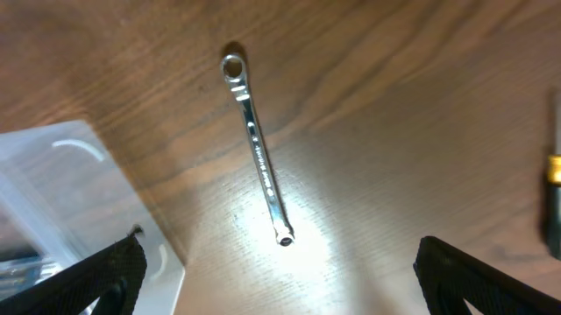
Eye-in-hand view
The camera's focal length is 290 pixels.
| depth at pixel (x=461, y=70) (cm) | 21 |
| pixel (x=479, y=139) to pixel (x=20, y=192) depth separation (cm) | 9 |
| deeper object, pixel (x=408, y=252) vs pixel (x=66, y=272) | pixel (x=408, y=252) |
